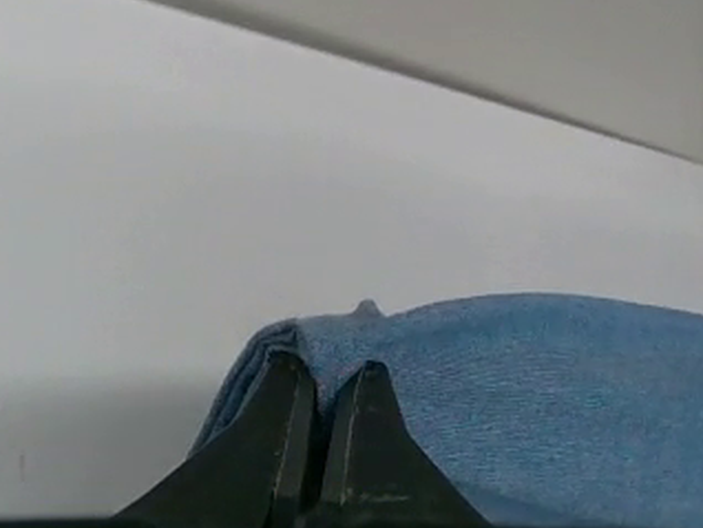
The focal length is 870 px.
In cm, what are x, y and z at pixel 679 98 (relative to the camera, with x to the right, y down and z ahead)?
(29.7, -15.0, 78.2)

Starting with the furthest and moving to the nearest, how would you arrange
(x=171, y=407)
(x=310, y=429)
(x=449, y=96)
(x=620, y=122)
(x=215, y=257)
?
(x=620, y=122) → (x=449, y=96) → (x=215, y=257) → (x=171, y=407) → (x=310, y=429)

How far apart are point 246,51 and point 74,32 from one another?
0.421ft

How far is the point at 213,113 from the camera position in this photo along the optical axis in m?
0.617

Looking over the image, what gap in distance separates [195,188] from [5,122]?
0.418ft

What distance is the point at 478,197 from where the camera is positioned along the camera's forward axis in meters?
0.752

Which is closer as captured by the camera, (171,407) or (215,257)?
(171,407)

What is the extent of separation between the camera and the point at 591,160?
2.811 ft

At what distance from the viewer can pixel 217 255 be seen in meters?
0.593

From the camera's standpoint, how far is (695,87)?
76.0 cm

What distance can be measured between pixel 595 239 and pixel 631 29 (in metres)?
0.237

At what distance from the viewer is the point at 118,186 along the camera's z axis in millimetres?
563

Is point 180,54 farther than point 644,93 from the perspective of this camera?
No

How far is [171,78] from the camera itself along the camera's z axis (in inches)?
23.77

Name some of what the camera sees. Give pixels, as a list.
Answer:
- cloth (651,405)

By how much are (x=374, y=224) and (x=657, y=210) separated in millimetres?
378

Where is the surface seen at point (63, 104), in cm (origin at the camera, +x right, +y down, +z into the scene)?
(-18.3, -10.1, 55.5)

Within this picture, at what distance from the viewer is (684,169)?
951mm
